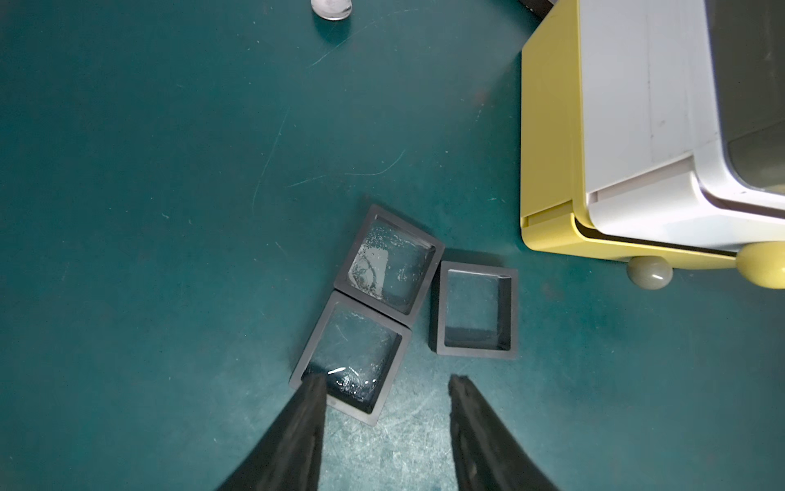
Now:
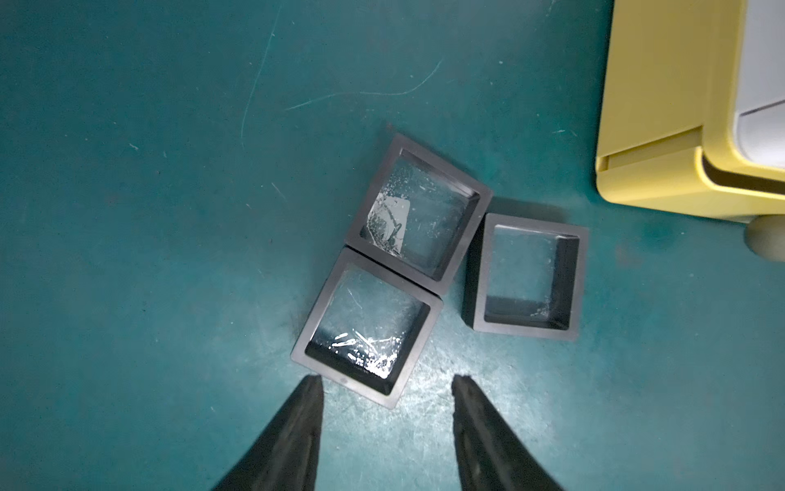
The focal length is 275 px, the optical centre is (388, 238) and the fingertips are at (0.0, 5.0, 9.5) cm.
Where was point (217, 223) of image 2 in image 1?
[230, 275]
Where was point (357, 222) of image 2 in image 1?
[343, 271]
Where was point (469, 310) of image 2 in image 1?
[433, 339]
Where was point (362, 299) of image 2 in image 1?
[348, 333]
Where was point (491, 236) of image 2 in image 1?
[446, 278]
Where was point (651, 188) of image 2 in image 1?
[555, 240]
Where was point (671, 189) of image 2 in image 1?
[567, 240]
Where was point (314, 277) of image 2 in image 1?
[308, 317]
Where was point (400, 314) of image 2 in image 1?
[378, 344]
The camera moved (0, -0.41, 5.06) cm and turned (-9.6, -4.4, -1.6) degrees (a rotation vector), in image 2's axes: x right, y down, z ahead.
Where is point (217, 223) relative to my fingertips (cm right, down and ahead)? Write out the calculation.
Match in image 1: (230, 275)
Lens distortion: small
Corrected for the turn = (230, 275) rotated by (9.6, 4.4, 1.6) degrees = (258, 224)
Parallax in x = 258 - 217 = 41 px
Pixels from centre = 258 - 388 = -130 px
Depth = (focal length * move right - pixels from centre * move ahead) / parallax = (275 * 0 - (-130) * 5.06) / 41 = (0 - (-657.8)) / 41 = 657.8 / 41 = 16.0 cm
Right of the camera = (x - centre x) * depth / focal length = (217 - 388) * 16.0 / 275 = -9.9 cm
Down from the camera = (y - centre y) * depth / focal length = (223 - 238) * 16.0 / 275 = -0.9 cm
From the fingertips = (right, down, depth) - fingertips = (-9.9, -0.9, 16.0) - (0.0, 5.0, 9.5) = (-9.9, -5.9, 6.5) cm
Would the fingertips close on that exact spot? no
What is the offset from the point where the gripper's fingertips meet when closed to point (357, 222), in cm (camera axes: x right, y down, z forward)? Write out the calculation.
Match in image 1: (343, 271)
Lens distortion: small
Corrected for the turn = (343, 271) rotated by (9.6, 4.4, 1.6) degrees = (364, 224)
Parallax in x = 364 - 357 = 7 px, too small to triangulate
Depth: about 16.4 cm
Right of the camera = (x - centre x) * depth / focal length = (357 - 388) * 16.4 / 275 = -1.8 cm
Down from the camera = (y - centre y) * depth / focal length = (222 - 238) * 16.4 / 275 = -1.0 cm
From the fingertips = (right, down, depth) - fingertips = (-1.8, -1.0, 16.4) - (0.0, 5.0, 9.5) = (-1.8, -6.0, 6.9) cm
Would the fingertips close on that exact spot? no
